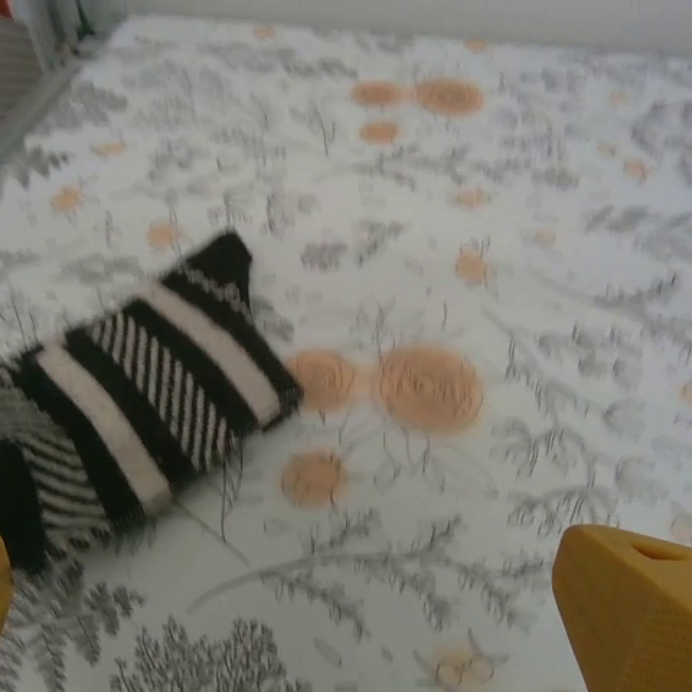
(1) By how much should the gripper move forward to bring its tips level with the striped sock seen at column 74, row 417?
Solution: 3.7 inches
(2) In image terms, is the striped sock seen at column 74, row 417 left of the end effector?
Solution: yes
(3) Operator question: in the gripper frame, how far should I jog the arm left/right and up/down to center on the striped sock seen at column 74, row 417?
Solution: 2.7 inches to the left / 1.3 inches down
